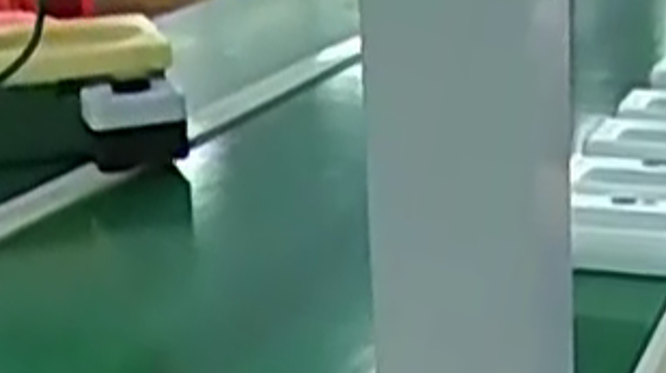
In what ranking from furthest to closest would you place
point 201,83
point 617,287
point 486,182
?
point 201,83 → point 617,287 → point 486,182

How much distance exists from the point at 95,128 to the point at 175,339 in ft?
0.601

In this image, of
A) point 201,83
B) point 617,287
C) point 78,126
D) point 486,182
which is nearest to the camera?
point 486,182

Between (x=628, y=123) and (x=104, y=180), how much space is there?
337 mm

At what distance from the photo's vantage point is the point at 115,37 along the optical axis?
0.993 meters

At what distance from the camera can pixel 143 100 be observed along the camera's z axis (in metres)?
0.916

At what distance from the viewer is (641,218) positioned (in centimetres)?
79.5

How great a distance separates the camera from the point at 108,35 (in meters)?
1.009

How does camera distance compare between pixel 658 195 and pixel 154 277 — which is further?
pixel 154 277

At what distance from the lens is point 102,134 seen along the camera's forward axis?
938 millimetres

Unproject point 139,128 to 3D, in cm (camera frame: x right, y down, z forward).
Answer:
(-12.1, -3.6, 92.8)

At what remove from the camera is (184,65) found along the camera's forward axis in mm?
1737

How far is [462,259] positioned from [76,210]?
621 millimetres

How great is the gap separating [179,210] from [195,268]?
61 millimetres

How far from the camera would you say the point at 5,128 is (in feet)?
3.111

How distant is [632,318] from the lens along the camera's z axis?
2.608 ft

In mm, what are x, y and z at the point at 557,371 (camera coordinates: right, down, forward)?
(57, 47, 385)

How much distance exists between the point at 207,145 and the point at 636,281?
87.6cm

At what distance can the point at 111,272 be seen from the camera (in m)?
0.998

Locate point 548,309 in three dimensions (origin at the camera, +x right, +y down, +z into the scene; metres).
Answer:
(0.052, 0.030, 0.370)

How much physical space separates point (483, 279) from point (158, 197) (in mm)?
603

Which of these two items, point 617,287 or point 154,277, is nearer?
point 617,287
